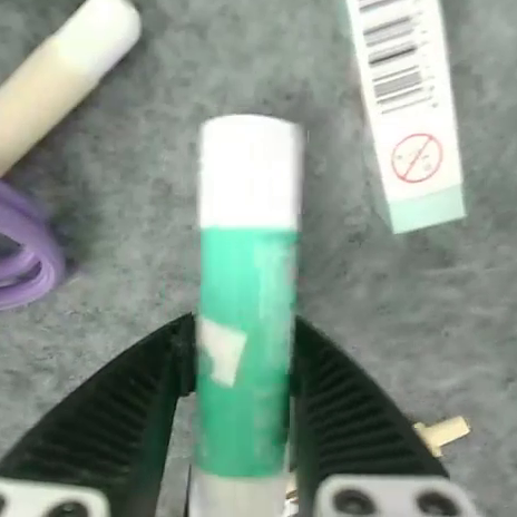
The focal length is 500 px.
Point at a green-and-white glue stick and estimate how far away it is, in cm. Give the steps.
Position in the image: (252, 154)
Opposite edges: (200, 314), (293, 318)
Span in pixels = sqrt((293 - 200)^2 + (318 - 314)^2) = 93 px
True span ≈ 2.1 cm
Distance = focal length * true span / span in pixels = 500 * 2.1 / 93 = 11.3 cm
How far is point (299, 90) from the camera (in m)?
0.12
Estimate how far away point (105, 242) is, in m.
0.13
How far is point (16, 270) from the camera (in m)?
0.13
